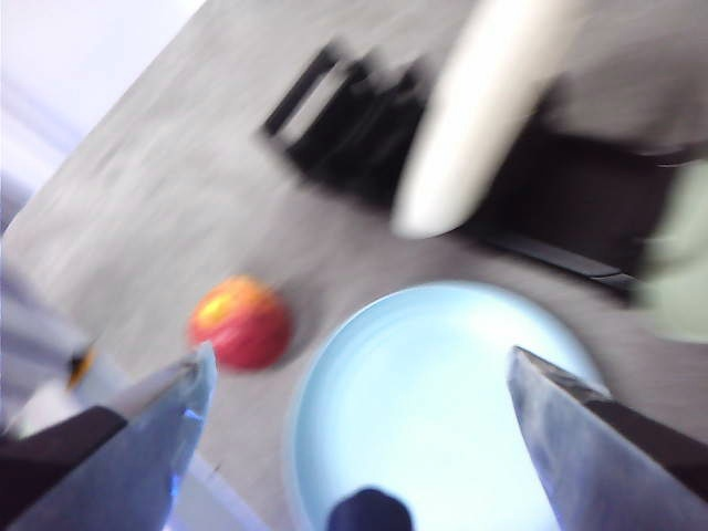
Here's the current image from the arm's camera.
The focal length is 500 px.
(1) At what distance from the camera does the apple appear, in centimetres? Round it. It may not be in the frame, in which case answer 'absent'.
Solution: 37
